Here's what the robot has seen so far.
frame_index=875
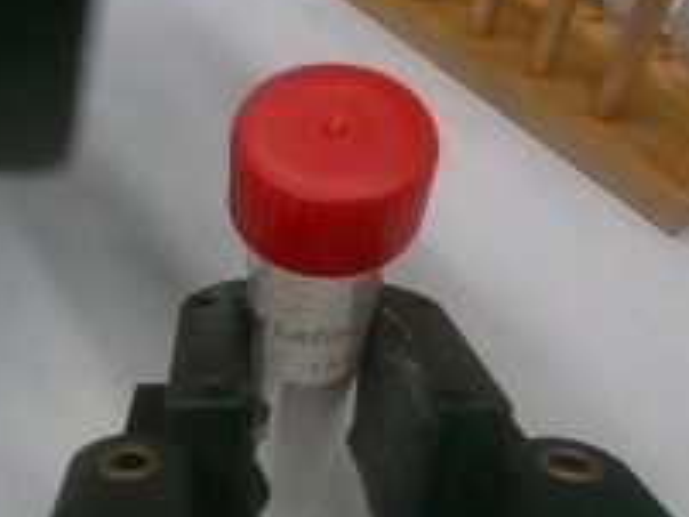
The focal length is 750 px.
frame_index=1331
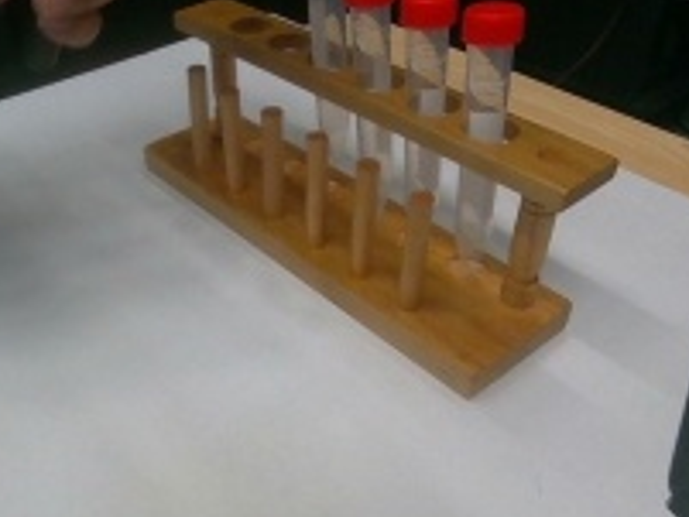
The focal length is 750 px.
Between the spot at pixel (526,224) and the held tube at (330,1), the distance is thirteen centimetres.
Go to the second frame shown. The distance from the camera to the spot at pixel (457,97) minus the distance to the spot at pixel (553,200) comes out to five centimetres.
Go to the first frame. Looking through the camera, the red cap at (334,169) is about six centimetres away.
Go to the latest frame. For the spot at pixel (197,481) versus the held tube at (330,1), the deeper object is the held tube at (330,1).
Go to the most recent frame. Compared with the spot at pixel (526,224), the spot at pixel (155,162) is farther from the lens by eleven centimetres.
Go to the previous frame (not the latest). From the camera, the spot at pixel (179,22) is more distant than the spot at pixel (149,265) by nine centimetres.
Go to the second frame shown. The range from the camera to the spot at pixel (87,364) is thirty-one centimetres.
